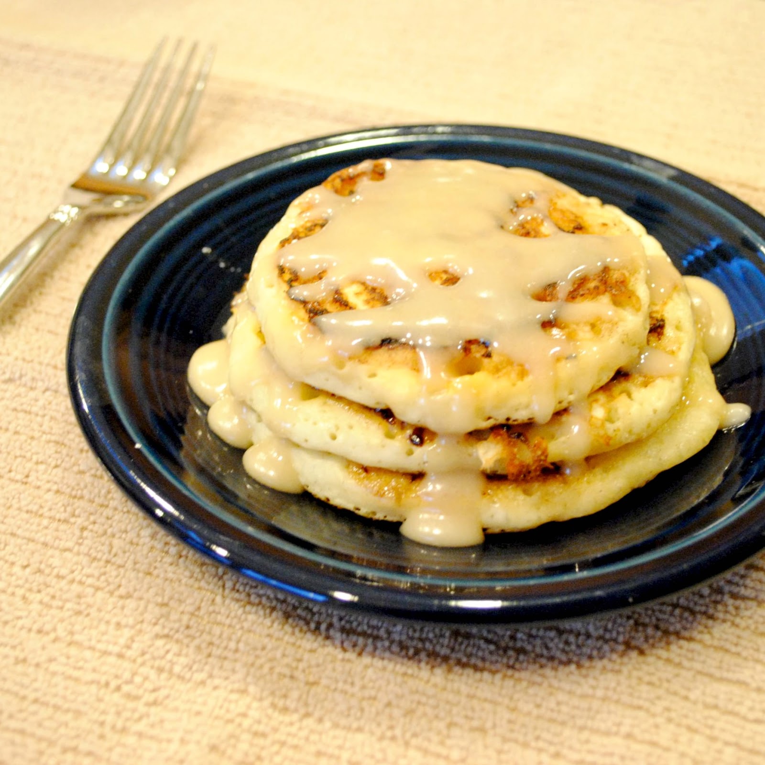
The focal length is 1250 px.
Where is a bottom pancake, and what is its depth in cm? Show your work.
Position in the image: (509, 499)
Opposite edges: (317, 497), (708, 442)
Size in pixels = sqrt((708 - 317)**2 + (497 - 442)**2) = 395 px
True size ~ 8.4 cm
Distance = focal length * true size / size in pixels = 1250 * 8.4 / 395 = 26.6 cm
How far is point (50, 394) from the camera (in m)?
0.31
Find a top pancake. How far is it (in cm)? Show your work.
Position in the image: (452, 291)
Opposite edges: (250, 282), (648, 300)
Size in pixels = sqrt((648 - 250)**2 + (300 - 282)**2) = 398 px
True size ~ 8.6 cm
Distance = focal length * true size / size in pixels = 1250 * 8.6 / 398 = 27.0 cm
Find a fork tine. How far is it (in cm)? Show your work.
Position in the image: (182, 124)
Opposite edges: (159, 182), (213, 46)
Size in pixels = sqrt((213 - 159)**2 + (182 - 46)**2) = 146 px
True size ~ 4.7 cm
Distance = focal length * true size / size in pixels = 1250 * 4.7 / 146 = 40.2 cm
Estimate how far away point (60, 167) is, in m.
0.40
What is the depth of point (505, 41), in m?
0.48
